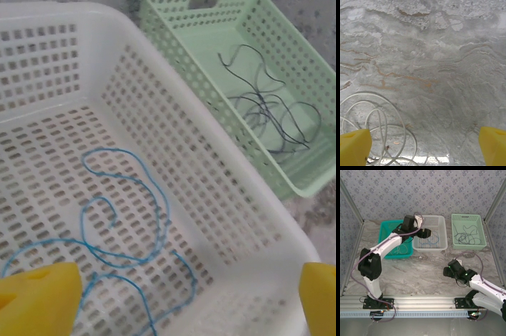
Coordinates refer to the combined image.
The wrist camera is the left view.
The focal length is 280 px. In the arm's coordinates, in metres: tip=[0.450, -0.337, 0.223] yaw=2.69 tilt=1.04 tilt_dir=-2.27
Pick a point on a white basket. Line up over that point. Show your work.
White basket: pixel (268, 215)
Spot straight below the gripper: (105, 317)
Gap right in the picture ≈ 0.120 m
Gap up in the picture ≈ 0.080 m
Picture right, in the arm's axes = (cos(yaw), sin(yaw)) = (cos(2.69), sin(2.69)) = (-0.900, 0.436)
Picture up, in the arm's axes = (-sin(yaw), cos(yaw)) = (-0.436, -0.900)
Move = gap right × picture right + gap up × picture up = 0.120 × (-0.900, 0.436) + 0.080 × (-0.436, -0.900) = (-0.143, -0.020) m
New position = tip + move = (0.450, -0.337) + (-0.143, -0.020) = (0.307, -0.357) m
Length of the move = √((-0.143)² + (-0.020)²) = 0.144 m
Lined up to begin with (within 0.02 m)? 0.144 ≥ 0.02, so no
